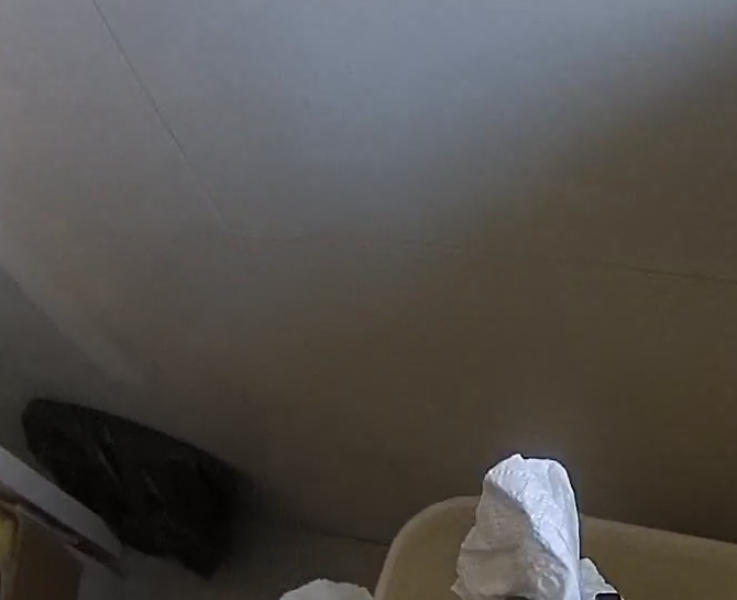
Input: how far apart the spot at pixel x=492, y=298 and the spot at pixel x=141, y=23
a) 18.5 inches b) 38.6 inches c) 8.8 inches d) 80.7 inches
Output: c
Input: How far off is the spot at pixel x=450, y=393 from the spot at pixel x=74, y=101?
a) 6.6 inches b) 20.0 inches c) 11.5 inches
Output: c
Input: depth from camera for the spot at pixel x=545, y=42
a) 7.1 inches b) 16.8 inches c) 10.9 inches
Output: c
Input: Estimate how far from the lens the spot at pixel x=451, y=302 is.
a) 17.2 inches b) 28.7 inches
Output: a
